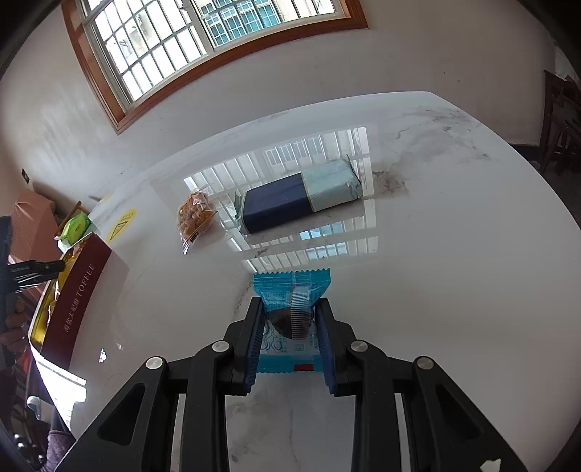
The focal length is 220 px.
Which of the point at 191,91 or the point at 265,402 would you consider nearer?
the point at 265,402

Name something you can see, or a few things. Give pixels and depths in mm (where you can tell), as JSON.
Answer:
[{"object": "white table", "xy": [454, 291], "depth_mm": 107}, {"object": "glossy tabletop", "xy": [454, 254], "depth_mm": 122}, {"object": "blue snack packet", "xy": [291, 291], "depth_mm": 113}, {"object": "barred window", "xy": [203, 47]}]

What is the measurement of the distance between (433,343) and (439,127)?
11.65 inches

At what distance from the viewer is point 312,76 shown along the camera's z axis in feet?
2.677

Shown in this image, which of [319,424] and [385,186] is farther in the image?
[385,186]

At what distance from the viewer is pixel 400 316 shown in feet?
0.368

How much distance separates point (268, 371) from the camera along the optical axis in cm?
10.4

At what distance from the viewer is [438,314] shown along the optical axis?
10.3cm

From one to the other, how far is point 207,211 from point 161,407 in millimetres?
195

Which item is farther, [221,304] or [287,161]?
[287,161]

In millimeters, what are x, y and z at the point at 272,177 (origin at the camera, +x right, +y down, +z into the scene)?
(-20, -82, 257)

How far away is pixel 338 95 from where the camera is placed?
34.59 inches

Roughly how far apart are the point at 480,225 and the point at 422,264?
6.8 centimetres

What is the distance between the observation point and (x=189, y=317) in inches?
6.24

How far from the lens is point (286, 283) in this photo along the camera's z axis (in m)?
0.117

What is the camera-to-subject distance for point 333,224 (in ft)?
0.575

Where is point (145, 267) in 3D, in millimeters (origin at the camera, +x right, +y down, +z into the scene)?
(-172, 25, 227)

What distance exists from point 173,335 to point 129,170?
1568mm
